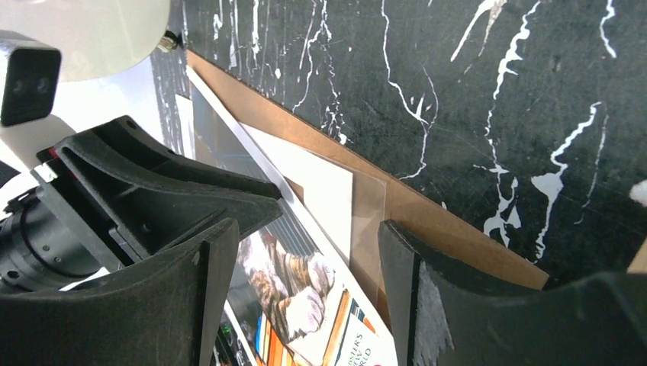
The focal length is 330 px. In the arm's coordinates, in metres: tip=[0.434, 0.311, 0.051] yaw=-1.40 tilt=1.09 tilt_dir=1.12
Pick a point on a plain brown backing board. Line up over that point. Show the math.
Plain brown backing board: at (427, 220)
Where the gripper would land: (361, 209)
Offset right in the picture ≈ 0.040 m
Offset up in the picture ≈ 0.008 m (measured parallel to the ground, though from here the point appears below the landing spot)
Picture right, in the arm's axes = (cos(yaw), sin(yaw)) = (cos(-1.40), sin(-1.40)) = (0.170, -0.985)
Picture up, in the arm's axes = (-sin(yaw), cos(yaw)) = (0.985, 0.170)
Move = offset right × picture right + offset up × picture up = 0.040 × (0.170, -0.985) + 0.008 × (0.985, 0.170) = (0.015, -0.038) m
Goal = tip + move = (0.434, 0.311) + (0.015, -0.038) = (0.449, 0.273) m
Distance to move = √(0.015² + (-0.038)²) = 0.041 m
Lined up to begin with (within 0.02 m)? 0.041 ≥ 0.02, so no
